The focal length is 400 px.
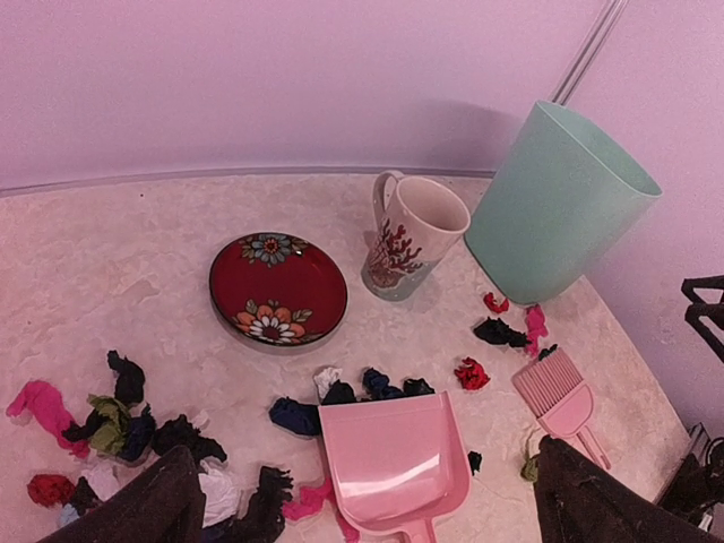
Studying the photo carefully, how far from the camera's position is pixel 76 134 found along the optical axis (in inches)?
16.56

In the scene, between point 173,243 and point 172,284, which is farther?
point 173,243

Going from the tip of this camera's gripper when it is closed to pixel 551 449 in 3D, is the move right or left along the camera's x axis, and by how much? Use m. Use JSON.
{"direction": "right", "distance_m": 0.046}

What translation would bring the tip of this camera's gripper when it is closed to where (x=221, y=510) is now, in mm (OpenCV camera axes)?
(-115, 139, 172)

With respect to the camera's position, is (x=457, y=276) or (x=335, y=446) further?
(x=457, y=276)

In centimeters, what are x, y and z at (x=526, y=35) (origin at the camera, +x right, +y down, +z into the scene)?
(30.1, -43.7, 60.7)

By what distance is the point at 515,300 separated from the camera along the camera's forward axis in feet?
1.942

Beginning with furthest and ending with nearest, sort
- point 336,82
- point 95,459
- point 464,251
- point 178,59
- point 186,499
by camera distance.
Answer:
1. point 464,251
2. point 336,82
3. point 178,59
4. point 95,459
5. point 186,499

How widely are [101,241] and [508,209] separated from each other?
547mm

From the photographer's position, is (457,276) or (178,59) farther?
(457,276)

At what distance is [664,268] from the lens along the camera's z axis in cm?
64.0

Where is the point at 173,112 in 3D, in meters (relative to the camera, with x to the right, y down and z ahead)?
(-0.260, -0.219, 0.476)

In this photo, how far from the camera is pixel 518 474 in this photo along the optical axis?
39.8cm

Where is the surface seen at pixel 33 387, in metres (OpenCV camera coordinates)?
(-0.307, 0.107, 0.272)

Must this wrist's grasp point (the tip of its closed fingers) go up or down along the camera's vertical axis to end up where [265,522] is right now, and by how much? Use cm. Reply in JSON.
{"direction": "down", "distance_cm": 15.2}

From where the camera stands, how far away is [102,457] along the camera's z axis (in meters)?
0.271

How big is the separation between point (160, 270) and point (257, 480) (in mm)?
254

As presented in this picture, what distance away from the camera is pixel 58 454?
0.834 ft

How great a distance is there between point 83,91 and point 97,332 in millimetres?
304

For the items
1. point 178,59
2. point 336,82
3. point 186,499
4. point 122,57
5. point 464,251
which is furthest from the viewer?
point 464,251

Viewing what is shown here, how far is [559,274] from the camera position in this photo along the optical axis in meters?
0.541

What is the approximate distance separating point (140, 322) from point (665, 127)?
3.004 ft

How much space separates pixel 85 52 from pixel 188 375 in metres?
0.398

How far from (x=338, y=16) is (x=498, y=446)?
584 mm

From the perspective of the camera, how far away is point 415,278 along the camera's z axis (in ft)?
1.550

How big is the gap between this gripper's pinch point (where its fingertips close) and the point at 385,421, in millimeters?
288

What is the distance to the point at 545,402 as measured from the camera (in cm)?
47.9
